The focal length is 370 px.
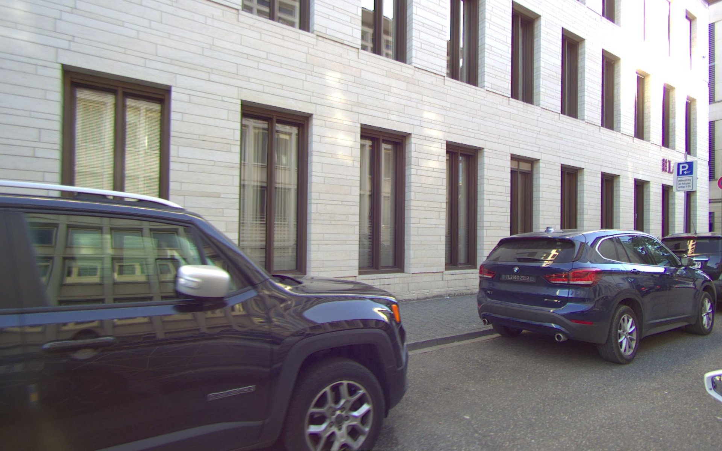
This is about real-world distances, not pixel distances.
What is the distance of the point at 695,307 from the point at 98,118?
9.73 meters

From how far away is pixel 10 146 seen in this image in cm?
478

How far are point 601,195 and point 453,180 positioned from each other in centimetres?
746

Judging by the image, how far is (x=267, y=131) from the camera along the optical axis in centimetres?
697

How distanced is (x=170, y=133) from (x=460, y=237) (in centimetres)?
731

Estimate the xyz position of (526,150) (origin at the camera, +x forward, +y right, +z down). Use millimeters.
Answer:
(10520, 4623, -2110)

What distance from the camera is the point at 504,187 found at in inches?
395

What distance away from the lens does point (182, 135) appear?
5.83m

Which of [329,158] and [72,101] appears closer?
[72,101]

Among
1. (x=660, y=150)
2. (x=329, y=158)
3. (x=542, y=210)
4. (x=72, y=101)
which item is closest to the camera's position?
(x=72, y=101)

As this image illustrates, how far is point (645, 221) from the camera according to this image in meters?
14.7

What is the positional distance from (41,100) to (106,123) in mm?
815

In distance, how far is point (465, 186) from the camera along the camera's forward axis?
32.6 ft

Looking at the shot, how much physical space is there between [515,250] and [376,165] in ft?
13.1

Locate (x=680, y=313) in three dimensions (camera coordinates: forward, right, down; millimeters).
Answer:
(5537, 4738, 1220)

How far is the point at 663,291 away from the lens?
517 cm

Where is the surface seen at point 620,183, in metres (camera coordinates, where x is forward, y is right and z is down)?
(13.55, 9.41, -1.57)

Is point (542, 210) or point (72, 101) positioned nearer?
point (72, 101)

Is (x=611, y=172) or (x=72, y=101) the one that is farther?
(x=611, y=172)

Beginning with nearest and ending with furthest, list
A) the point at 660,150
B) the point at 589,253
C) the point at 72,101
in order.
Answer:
the point at 589,253, the point at 72,101, the point at 660,150

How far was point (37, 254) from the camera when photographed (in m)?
1.60

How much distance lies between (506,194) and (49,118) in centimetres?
962

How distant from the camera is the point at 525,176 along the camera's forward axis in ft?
36.3
